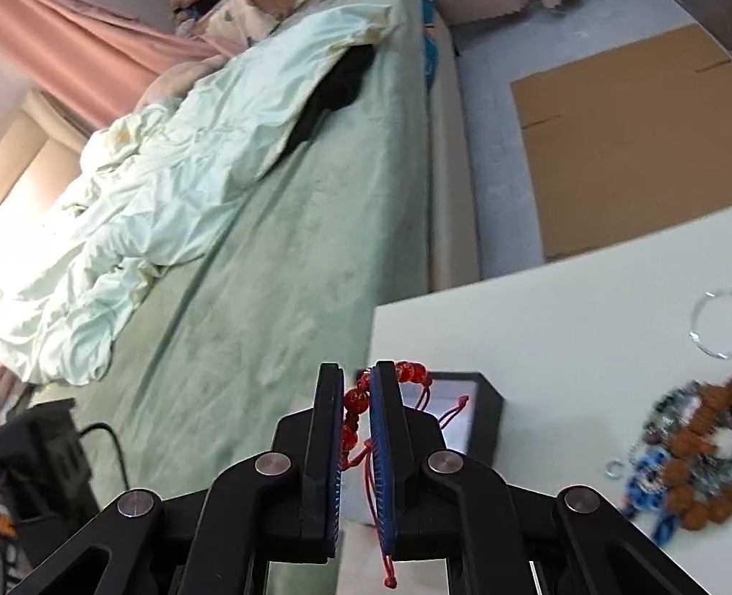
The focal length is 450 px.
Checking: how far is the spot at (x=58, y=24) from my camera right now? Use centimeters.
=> 138.2 cm
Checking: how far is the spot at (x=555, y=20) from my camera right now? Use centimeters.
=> 124.1 cm
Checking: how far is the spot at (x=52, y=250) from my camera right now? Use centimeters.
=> 107.8 cm
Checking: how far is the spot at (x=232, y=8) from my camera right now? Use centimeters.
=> 148.1 cm
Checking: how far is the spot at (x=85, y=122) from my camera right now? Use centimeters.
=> 192.5 cm
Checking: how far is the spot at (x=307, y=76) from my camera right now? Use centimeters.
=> 72.0 cm
